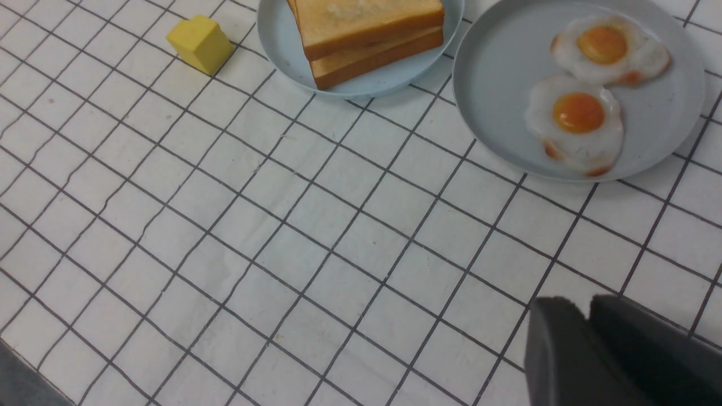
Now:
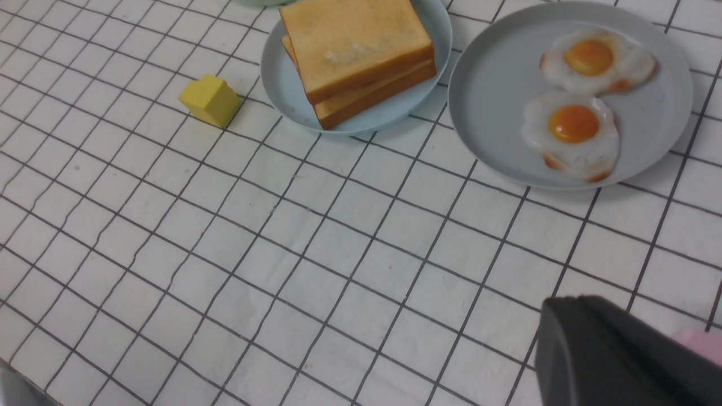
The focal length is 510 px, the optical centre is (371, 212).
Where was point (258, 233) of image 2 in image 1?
[239, 192]
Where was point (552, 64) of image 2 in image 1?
[564, 47]
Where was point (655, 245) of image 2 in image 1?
[646, 248]
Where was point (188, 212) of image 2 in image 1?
[167, 162]
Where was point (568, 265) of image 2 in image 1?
[556, 259]
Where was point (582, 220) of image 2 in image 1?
[575, 214]
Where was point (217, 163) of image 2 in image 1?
[202, 112]
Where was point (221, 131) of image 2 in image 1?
[209, 78]
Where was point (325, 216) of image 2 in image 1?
[311, 182]
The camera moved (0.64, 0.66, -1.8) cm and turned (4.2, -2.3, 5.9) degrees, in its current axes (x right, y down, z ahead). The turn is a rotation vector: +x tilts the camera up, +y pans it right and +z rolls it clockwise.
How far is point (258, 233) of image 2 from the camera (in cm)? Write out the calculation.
In image 1: (239, 192)
Lens distortion: small
Without the rotation = (239, 192) rotated by (-4.2, 2.3, -5.9) degrees = (261, 242)
Parallax in y = 242 - 233 = 9 px, too small to triangulate
Depth ≈ 45.1 cm
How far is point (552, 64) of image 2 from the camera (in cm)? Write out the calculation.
In image 1: (564, 47)
Lens distortion: small
Without the rotation = (564, 47) rotated by (-4.2, 2.3, -5.9) degrees = (567, 65)
Parallax in x = 567 - 552 = 15 px
Pixels from centre = 567 - 371 = 196 px
Depth = (focal length * move right - pixels from centre * move ahead) / parallax = (510 * 0.64 - 196 * (-1.8)) / 15 = (326.4 - (-352.8)) / 15 = 679.2 / 15 = 45.3 cm
